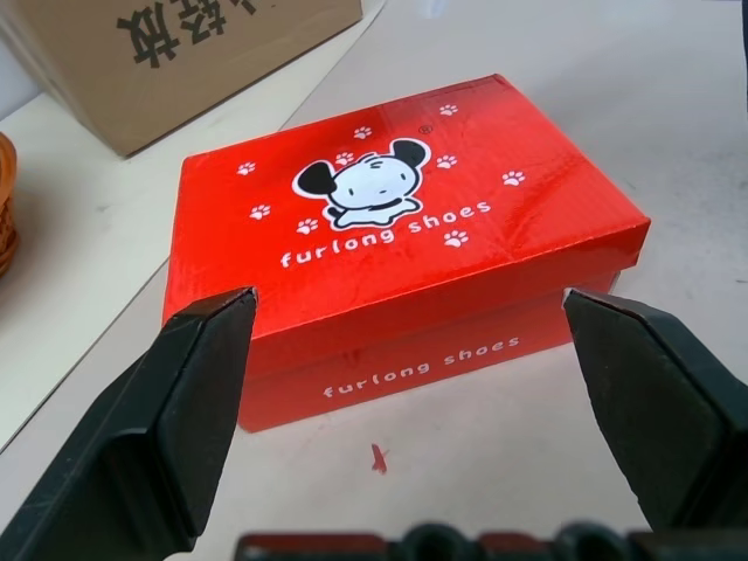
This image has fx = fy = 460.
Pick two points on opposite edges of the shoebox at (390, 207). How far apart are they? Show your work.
True span ≈ 15.8 cm
Opposite edges: (363, 110), (438, 379)
Span in the image = √((438 - 363)² + (379 - 110)²) = 279 px
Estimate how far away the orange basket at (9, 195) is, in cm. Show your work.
True span ≈ 10.4 cm
Opposite edges: (9, 139), (9, 267)
Span in the image = 267 - 139 = 128 px
Distance = focal length × true span / span in the image = 460 × 10.4 / 128 = 37.4 cm
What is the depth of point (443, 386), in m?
0.237
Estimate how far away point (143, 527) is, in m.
0.063
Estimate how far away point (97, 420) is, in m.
0.060
